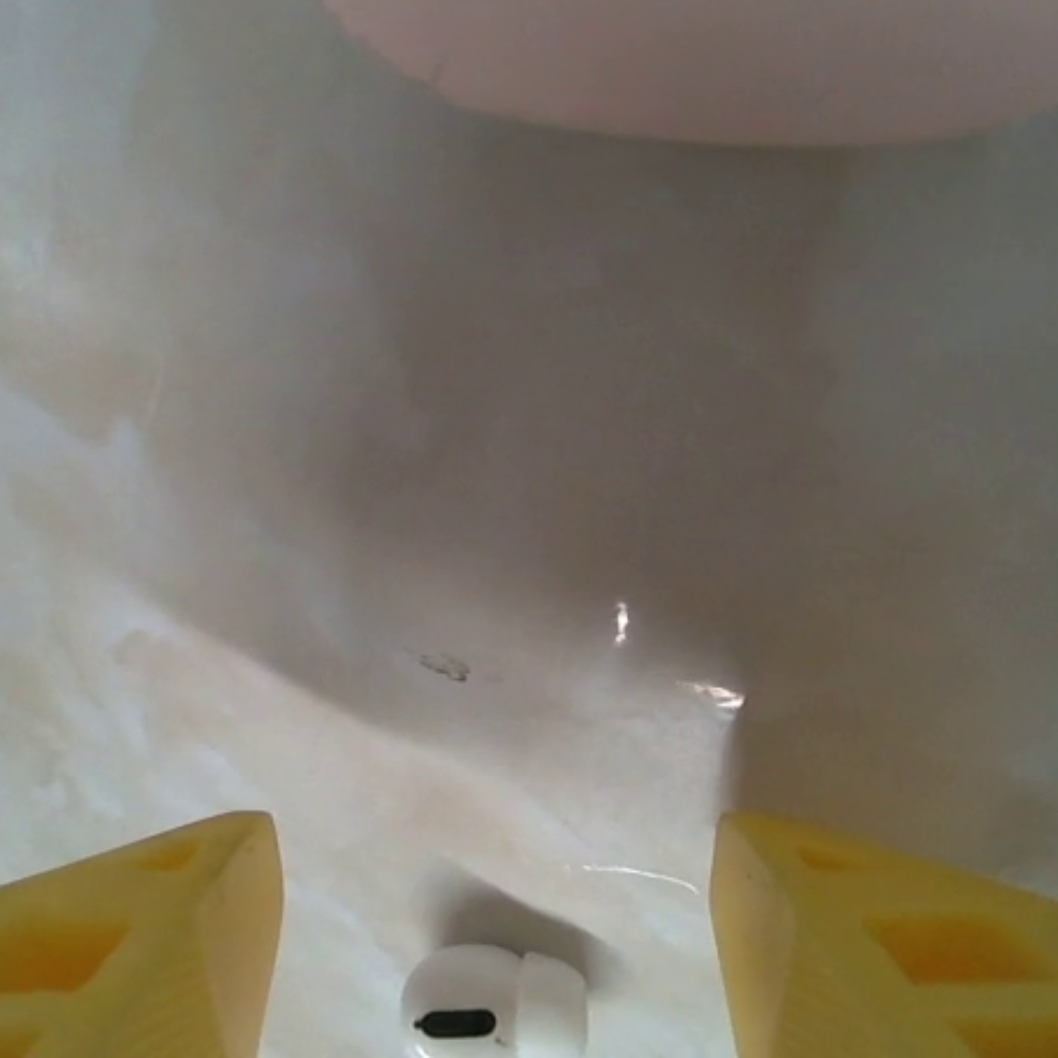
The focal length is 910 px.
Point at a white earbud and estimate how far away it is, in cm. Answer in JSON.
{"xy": [478, 1001], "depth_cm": 10.9}
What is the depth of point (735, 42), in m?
0.071
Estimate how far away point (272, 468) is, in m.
0.099
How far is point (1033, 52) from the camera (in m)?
0.066
